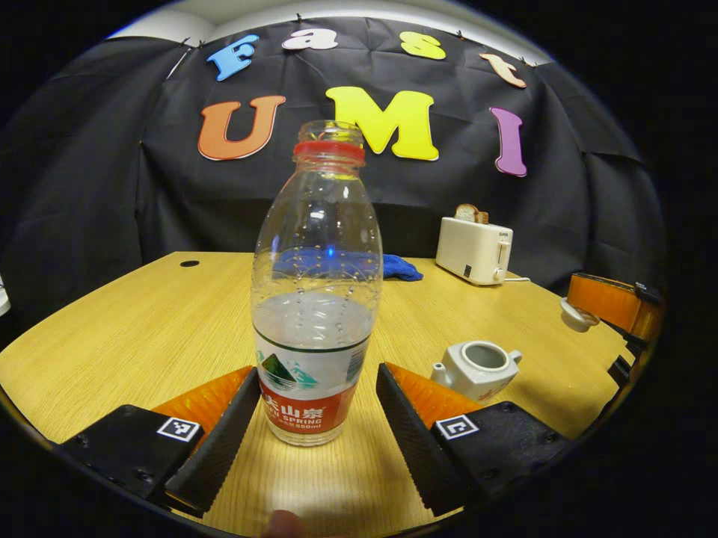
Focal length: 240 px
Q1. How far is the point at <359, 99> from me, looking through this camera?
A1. About 56.7 centimetres.

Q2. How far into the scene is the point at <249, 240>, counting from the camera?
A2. About 66.1 centimetres.

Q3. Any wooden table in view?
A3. Yes.

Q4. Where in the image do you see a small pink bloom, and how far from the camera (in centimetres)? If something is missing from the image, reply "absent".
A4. absent

